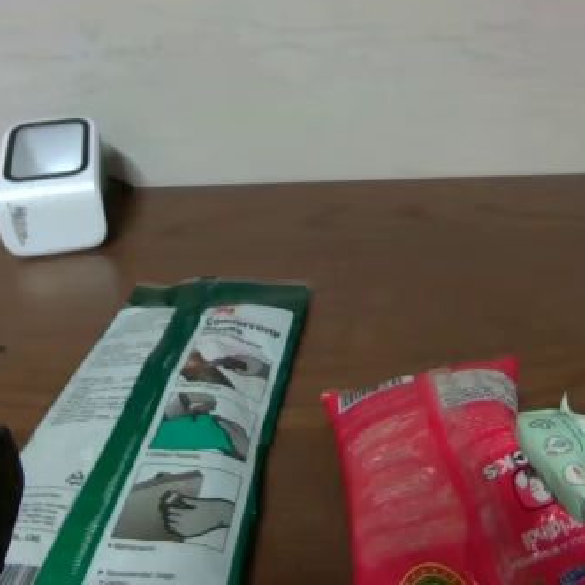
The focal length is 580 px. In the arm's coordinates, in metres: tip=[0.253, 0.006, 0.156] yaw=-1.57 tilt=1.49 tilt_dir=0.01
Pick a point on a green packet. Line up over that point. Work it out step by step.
Green packet: pixel (142, 455)
Going straight down, the gripper lands: below the picture
Error right in the picture ≈ -0.088 m
Error up in the picture ≈ 0.133 m
Picture right, in the arm's axes = (cos(yaw), sin(yaw)) = (cos(-1.57), sin(-1.57)) = (0.001, -1.000)
Picture up, in the arm's axes = (-sin(yaw), cos(yaw)) = (1.000, 0.001)
Move = error right × picture right + error up × picture up = -0.088 × (0.001, -1.000) + 0.133 × (1.000, 0.001) = (0.133, 0.088) m
Goal = tip + move = (0.253, 0.006) + (0.133, 0.088) = (0.386, 0.094) m
Length of the move = √(0.133² + 0.088²) = 0.159 m
Lined up to begin with (within 0.02 m)? 0.159 ≥ 0.02, so no
